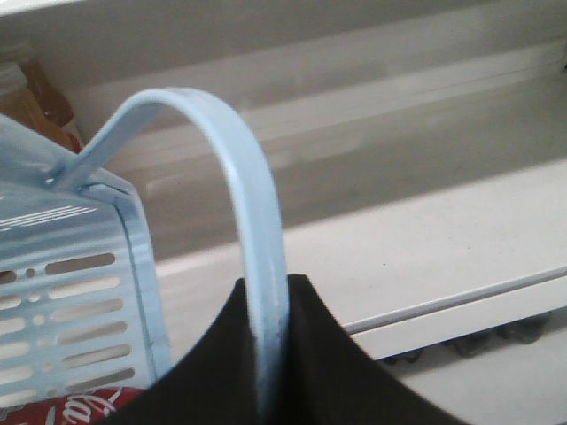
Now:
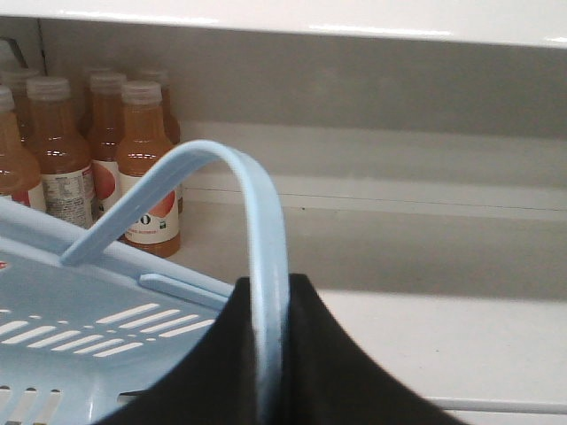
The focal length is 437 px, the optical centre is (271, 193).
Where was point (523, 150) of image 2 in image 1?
[433, 30]
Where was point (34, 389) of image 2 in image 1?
out of view
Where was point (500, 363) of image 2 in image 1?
[443, 258]
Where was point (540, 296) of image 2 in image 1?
[472, 177]
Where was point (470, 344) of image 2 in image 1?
[413, 248]
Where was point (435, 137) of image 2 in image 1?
[343, 39]
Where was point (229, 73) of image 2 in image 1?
[101, 23]
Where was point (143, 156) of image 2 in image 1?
hidden
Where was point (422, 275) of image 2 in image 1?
[358, 188]
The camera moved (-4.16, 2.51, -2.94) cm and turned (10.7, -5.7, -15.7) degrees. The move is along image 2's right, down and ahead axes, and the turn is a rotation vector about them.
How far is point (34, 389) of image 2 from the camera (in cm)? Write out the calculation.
Match in image 1: out of view, so can't triangulate
Depth ≈ 28.0 cm
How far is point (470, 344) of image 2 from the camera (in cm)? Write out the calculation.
Match in image 1: (413, 248)
Lens distortion: small
Without the rotation = (413, 248) rotated by (-10.7, 5.7, 15.7) degrees = (437, 384)
Parallax in y = 384 − 344 = 40 px
Pixels from centre = 384 − 193 = 191 px
Depth = (focal length × move down − pixels from centre × move ahead) / parallax = (437 × 2.51 − 191 × (-2.94)) / 40 = (1096.87 − (-561.54)) / 40 = 1658.41 / 40 = 41.5 cm
